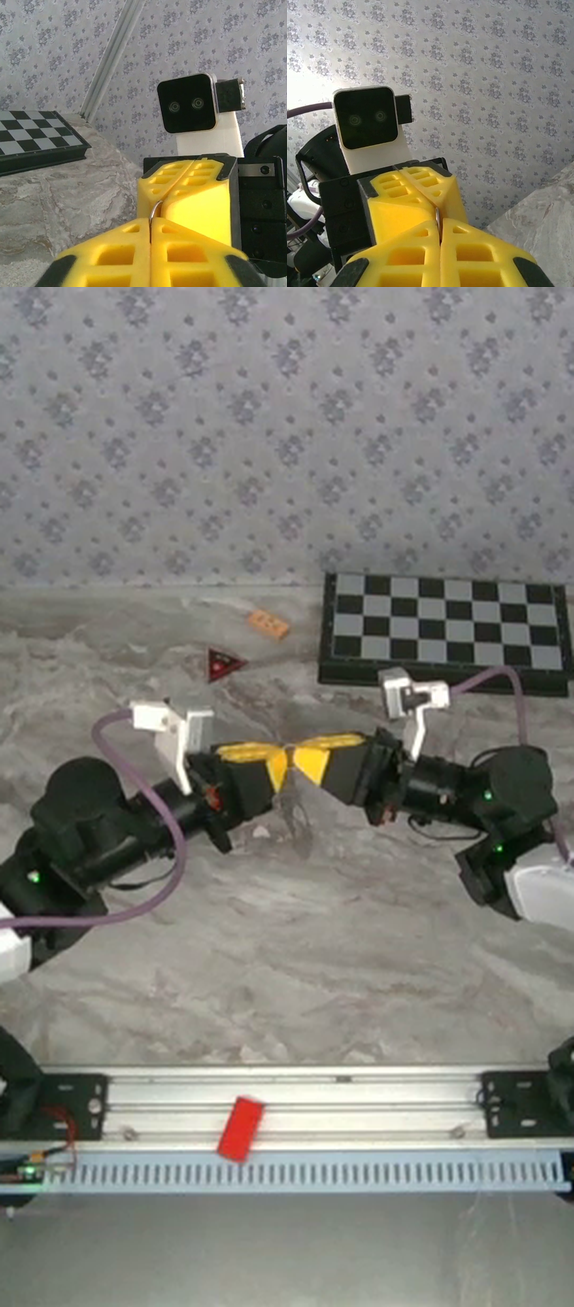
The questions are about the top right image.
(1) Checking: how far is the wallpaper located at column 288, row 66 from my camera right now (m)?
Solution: About 0.719 metres.
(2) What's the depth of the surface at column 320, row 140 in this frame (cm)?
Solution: I'd estimate 23.7 centimetres.
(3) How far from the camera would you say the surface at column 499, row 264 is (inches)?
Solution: Somewhere near 2.4 inches.
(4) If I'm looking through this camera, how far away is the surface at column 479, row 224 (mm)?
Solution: The camera is 745 millimetres from the surface at column 479, row 224.
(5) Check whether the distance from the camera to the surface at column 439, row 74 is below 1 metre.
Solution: Yes.
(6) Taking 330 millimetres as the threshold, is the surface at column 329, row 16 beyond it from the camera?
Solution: Yes.
